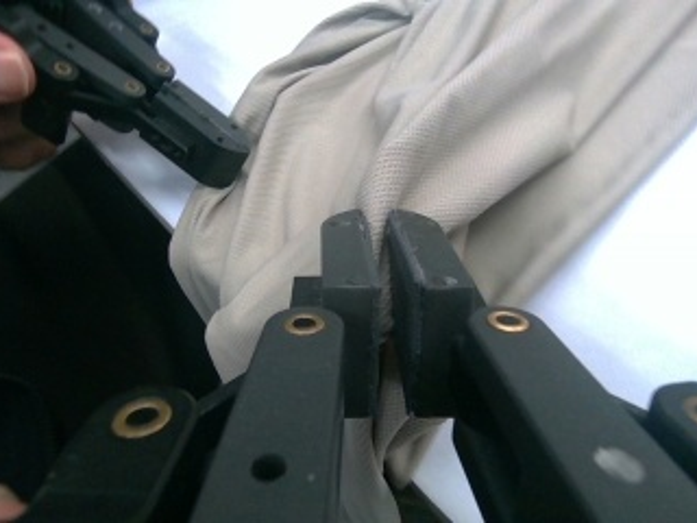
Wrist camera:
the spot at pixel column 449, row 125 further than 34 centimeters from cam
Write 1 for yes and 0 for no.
0
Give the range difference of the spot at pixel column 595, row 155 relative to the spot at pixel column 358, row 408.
8.1 centimeters
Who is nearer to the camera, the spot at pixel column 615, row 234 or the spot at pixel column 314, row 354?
the spot at pixel column 314, row 354
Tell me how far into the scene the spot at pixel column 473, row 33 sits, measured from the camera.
18.4 centimeters
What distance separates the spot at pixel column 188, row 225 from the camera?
18.5 centimeters
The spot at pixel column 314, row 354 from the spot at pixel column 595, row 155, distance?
14.3 centimeters
